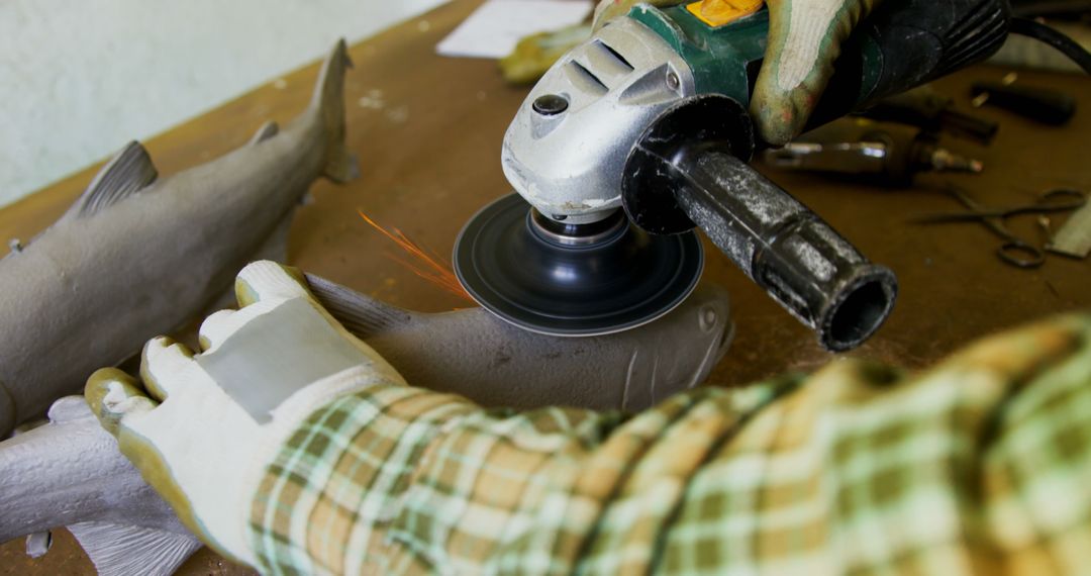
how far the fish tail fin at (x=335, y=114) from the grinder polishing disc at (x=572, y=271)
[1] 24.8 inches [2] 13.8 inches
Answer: [2] 13.8 inches
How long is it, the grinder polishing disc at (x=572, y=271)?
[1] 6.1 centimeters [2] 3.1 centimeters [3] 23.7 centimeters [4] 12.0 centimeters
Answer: [4] 12.0 centimeters
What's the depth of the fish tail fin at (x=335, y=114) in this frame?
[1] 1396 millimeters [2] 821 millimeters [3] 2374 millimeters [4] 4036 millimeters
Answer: [2] 821 millimeters
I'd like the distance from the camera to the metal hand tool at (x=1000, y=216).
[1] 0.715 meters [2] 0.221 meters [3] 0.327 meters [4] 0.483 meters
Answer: [1] 0.715 meters
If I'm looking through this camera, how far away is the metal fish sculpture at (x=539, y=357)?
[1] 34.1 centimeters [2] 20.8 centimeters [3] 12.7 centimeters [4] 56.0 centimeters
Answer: [4] 56.0 centimeters
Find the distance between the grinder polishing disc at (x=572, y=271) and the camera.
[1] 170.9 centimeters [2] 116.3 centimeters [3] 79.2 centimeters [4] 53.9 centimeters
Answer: [4] 53.9 centimeters
